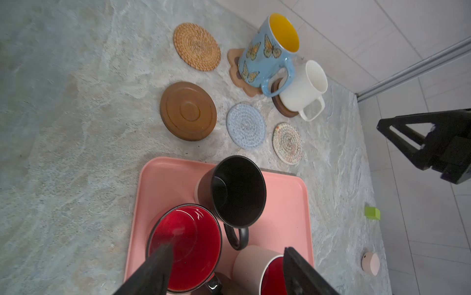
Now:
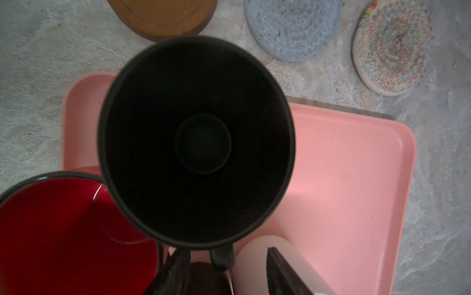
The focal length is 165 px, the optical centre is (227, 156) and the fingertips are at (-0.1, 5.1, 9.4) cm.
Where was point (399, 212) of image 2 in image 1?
[307, 224]
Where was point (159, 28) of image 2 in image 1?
[190, 135]
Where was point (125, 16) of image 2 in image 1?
[174, 129]
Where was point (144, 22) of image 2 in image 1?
[183, 132]
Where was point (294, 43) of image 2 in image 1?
[249, 142]
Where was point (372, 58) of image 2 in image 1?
[281, 148]
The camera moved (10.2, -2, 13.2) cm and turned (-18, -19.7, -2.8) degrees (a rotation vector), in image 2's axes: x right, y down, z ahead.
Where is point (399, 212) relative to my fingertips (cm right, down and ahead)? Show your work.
Same point in image 1: (307, 224)
Lens distortion: small, but non-square pixels can throw off triangulation
Depth by eye ≈ 21.1 cm
Right of the camera ≈ 22.0 cm
Down from the camera ≈ 6.6 cm
From the fingertips = (right, down, depth) - fingertips = (22.0, 6.6, 21.1) - (-0.1, 5.1, 9.4) = (22.1, 1.5, 11.7) cm
Would closing now pinch that exact spot? no
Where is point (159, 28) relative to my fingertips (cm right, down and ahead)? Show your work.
Same point in image 1: (190, 135)
Lens distortion: small
Corrected for the turn = (190, 135) rotated by (18, 19.7, 2.8) degrees = (250, 78)
Parallax in x = 250 - 159 = 91 px
Pixels from centre = 250 - 227 = 23 px
Depth = (focal length * move right - pixels from centre * move ahead) / parallax = (165 * 10.2 - 23 * 13.2) / 91 = (1683 - 303.6) / 91 = 1379.4 / 91 = 15.2 cm
Right of the camera ≈ -6.3 cm
Down from the camera ≈ -11.0 cm
From the fingertips = (right, down, depth) - fingertips = (-6.3, -11.0, 15.2) - (-0.1, 5.1, 9.4) = (-6.2, -16.1, 5.8) cm
Would closing now pinch that exact spot? no
